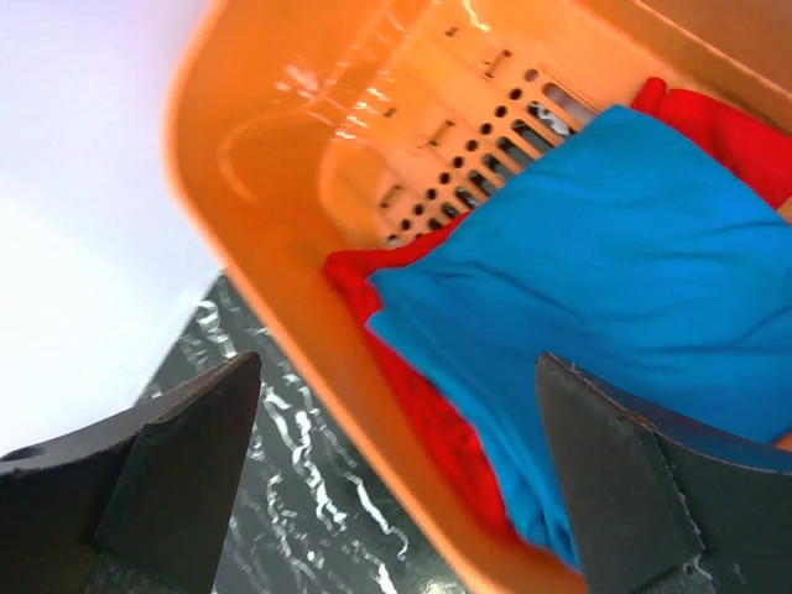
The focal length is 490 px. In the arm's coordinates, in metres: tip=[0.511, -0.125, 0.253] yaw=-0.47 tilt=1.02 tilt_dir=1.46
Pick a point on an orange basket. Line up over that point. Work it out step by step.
Orange basket: pixel (331, 124)
Where the gripper would land: (523, 347)
Offset right in the image ≈ -0.162 m
Offset up in the image ≈ 0.177 m
Image right, in the arm's axes = (cos(yaw), sin(yaw)) = (cos(-0.47), sin(-0.47)) = (0.892, -0.453)
Image up, in the arm's axes = (-sin(yaw), cos(yaw)) = (0.453, 0.892)
Move = offset right × image right + offset up × image up = -0.162 × (0.892, -0.453) + 0.177 × (0.453, 0.892) = (-0.064, 0.231) m
Target = tip + move = (0.511, -0.125) + (-0.064, 0.231) = (0.447, 0.106) m
Length of the move = √((-0.064)² + 0.231²) = 0.240 m
Lined up already (within 0.02 m)? 0.240 ≥ 0.02, so no
